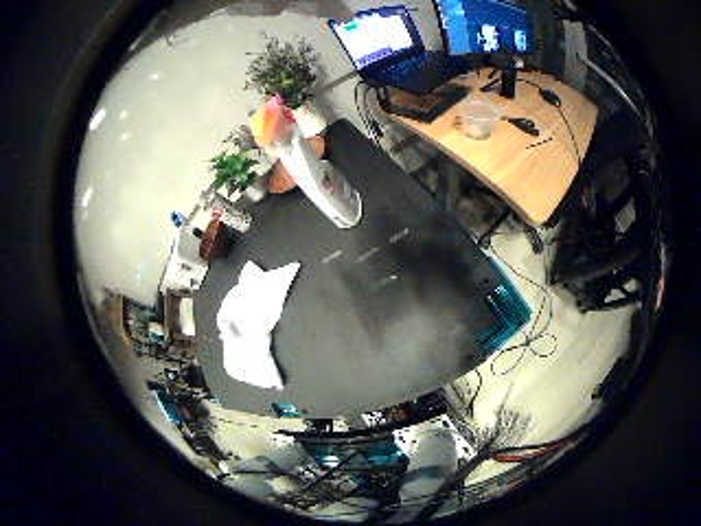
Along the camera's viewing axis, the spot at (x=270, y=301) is 33.5 centimetres out.
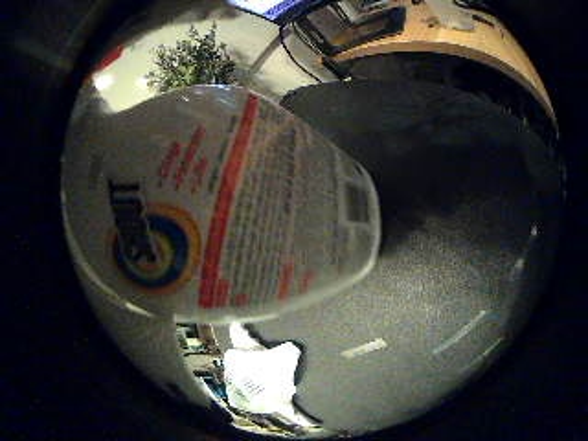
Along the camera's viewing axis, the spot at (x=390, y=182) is 11.1 centimetres out.
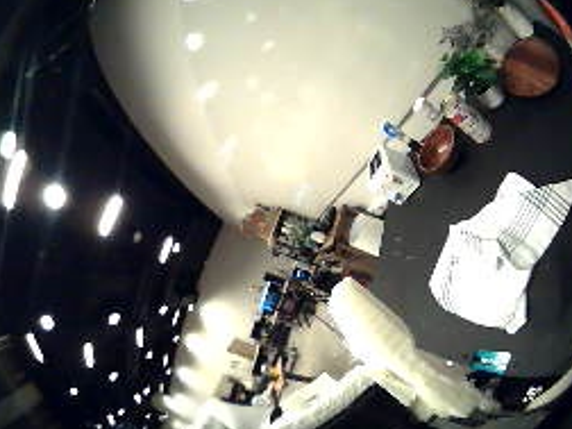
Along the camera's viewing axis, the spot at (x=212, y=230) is 621.0 centimetres out.
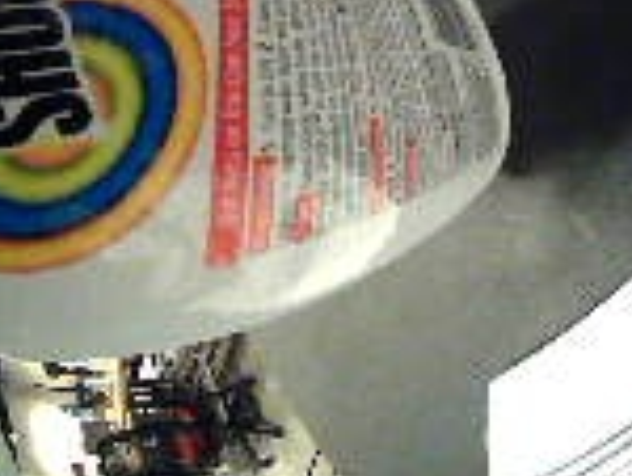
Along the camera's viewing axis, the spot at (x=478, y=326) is 18.0 centimetres out.
